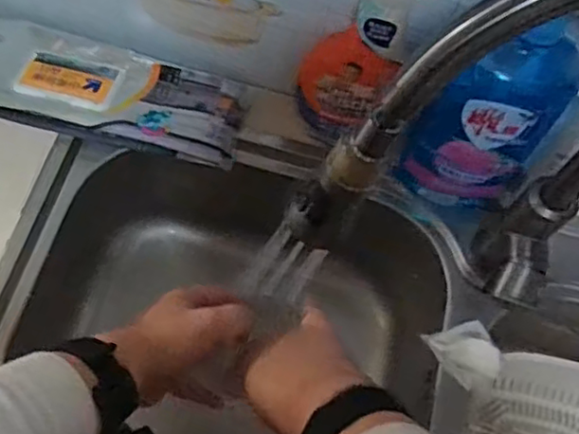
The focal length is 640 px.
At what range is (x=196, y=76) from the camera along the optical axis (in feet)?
2.12

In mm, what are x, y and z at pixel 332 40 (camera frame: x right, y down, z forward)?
(38, -159, 577)

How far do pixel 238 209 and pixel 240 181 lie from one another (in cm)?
3.4

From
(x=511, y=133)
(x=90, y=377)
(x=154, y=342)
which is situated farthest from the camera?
(x=511, y=133)

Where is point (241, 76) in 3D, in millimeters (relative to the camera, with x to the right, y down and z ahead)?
(-49, -142, 638)

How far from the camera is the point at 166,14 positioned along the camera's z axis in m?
0.61

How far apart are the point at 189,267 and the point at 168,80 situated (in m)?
0.23

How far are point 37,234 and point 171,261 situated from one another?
0.19 meters

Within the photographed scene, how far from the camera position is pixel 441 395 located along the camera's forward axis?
1.922 feet

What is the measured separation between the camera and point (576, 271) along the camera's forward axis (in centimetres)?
68.7

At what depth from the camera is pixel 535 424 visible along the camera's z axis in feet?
2.42

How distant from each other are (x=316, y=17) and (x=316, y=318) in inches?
10.31

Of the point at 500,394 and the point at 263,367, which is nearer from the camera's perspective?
the point at 263,367

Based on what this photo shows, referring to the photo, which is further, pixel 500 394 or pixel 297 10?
pixel 500 394

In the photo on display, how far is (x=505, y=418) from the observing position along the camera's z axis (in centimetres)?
73.3

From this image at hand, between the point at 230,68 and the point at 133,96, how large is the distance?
10.2cm

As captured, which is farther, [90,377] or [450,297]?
[450,297]

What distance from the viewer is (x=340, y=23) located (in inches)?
21.99

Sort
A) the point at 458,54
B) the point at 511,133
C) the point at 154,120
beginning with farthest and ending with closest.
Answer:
1. the point at 154,120
2. the point at 511,133
3. the point at 458,54

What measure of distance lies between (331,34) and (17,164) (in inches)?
13.64

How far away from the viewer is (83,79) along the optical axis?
619mm

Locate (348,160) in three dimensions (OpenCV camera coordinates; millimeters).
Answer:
(34, -33, 380)

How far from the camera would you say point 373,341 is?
762mm
